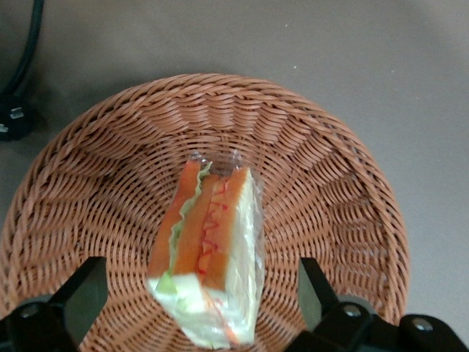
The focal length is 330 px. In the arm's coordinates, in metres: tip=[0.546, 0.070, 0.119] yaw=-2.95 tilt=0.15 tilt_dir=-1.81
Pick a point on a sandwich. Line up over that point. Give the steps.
Sandwich: pixel (208, 258)
Going straight down, the gripper lands at: (204, 263)
Gap right in the image ~ 0.002 m
Gap up in the image ~ 0.004 m
Image right, in the arm's axes = (cos(yaw), sin(yaw)) = (cos(-2.95), sin(-2.95)) = (-0.982, -0.190)
Image up, in the arm's axes = (-sin(yaw), cos(yaw)) = (0.190, -0.982)
Move = gap right * image right + gap up * image up = 0.002 * (-0.982, -0.190) + 0.004 * (0.190, -0.982) = (-0.001, -0.004) m
Target = tip + move = (0.546, 0.070) + (-0.001, -0.004) = (0.545, 0.066) m
Length of the move = sqrt((-0.001)**2 + (-0.004)**2) = 0.004 m
Lined up before moving (within 0.02 m)? 0.004 < 0.02, so yes
